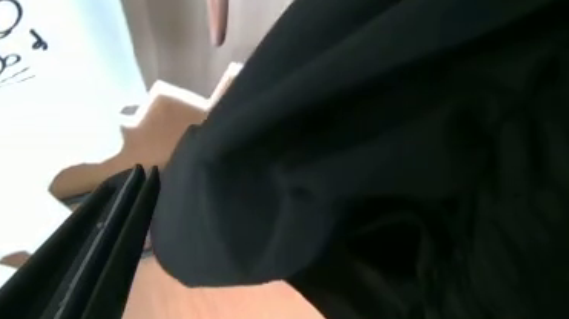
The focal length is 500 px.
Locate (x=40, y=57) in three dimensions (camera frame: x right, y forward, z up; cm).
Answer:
(-26.5, 56.5, 11.0)

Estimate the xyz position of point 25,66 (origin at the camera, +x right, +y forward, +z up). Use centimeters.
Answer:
(-28.0, 56.1, 10.0)

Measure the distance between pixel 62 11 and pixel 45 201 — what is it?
0.25 meters

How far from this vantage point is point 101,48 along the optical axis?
0.71 m

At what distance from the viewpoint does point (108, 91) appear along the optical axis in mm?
797

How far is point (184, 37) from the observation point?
1.05 metres

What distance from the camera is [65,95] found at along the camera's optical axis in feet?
2.14

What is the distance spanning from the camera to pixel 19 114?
2.041 ft

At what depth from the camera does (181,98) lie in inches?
50.30

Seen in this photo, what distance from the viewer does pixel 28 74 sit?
0.57 meters

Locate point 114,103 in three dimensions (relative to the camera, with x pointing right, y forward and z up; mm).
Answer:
(-276, 837, 90)

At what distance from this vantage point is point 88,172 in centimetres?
117.0

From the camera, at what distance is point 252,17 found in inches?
43.53
